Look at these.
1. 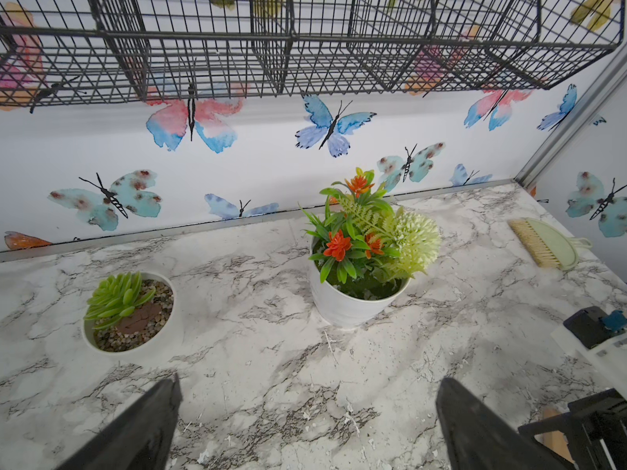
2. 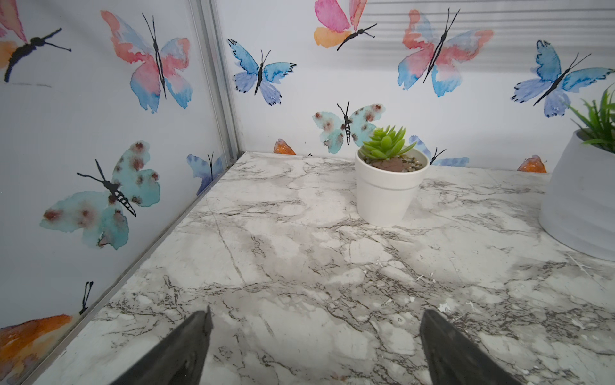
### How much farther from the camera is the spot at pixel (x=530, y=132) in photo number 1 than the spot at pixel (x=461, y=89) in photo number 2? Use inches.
7 inches

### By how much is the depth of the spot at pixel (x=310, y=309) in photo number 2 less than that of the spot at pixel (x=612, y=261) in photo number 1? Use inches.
14 inches

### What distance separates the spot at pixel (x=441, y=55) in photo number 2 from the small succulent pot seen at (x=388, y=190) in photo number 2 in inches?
12 inches

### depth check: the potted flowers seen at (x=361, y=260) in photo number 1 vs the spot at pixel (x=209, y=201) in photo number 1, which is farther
the spot at pixel (x=209, y=201) in photo number 1

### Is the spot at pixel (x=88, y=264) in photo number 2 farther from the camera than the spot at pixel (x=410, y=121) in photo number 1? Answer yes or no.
no

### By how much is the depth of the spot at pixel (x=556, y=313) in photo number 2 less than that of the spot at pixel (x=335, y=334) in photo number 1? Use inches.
7 inches

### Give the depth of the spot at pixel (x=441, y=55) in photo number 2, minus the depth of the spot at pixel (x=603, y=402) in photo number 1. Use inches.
5 inches

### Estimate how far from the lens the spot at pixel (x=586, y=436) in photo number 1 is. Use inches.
9 inches

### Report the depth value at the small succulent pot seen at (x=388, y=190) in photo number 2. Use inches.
10 inches

